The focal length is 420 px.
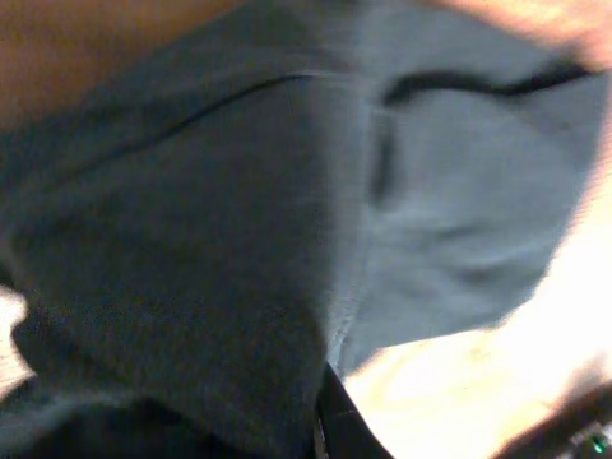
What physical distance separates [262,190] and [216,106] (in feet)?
0.12

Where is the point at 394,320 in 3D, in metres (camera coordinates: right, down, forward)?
(0.054, 0.056, 0.257)

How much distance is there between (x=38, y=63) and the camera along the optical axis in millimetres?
129

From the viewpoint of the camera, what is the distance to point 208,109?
0.15m

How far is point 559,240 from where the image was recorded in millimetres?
313

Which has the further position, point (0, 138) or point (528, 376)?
point (528, 376)

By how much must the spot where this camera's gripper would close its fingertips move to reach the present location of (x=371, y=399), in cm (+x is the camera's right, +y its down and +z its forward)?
(4.9, 8.1, 18.6)

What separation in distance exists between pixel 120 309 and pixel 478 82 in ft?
0.66

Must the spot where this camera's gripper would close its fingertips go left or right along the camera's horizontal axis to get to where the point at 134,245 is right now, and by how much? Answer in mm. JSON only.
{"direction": "left", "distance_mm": 55}

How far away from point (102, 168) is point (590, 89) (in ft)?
0.94

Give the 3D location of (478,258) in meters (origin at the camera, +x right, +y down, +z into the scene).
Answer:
(0.111, 0.019, 0.271)

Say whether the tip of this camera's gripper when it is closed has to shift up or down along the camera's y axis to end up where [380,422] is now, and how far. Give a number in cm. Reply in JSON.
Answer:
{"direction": "down", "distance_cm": 10.4}

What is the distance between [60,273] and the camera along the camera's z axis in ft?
0.44

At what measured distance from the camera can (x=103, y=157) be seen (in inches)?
5.57

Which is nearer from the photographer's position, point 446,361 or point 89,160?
point 89,160

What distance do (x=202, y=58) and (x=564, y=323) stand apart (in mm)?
374

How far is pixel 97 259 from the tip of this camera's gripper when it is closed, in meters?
0.08

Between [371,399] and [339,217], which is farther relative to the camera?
[371,399]

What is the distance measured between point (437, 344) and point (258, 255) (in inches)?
7.59

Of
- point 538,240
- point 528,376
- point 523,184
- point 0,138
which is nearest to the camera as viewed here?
point 0,138

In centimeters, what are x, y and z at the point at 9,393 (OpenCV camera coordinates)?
(-12.1, 6.7, 16.3)

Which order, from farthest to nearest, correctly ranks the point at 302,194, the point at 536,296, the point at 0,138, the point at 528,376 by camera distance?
the point at 528,376 → the point at 536,296 → the point at 302,194 → the point at 0,138

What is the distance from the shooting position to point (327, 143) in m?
0.17

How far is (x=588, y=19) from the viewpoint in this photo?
241 mm

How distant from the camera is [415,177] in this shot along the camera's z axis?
218mm

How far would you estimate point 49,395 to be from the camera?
15.1 cm
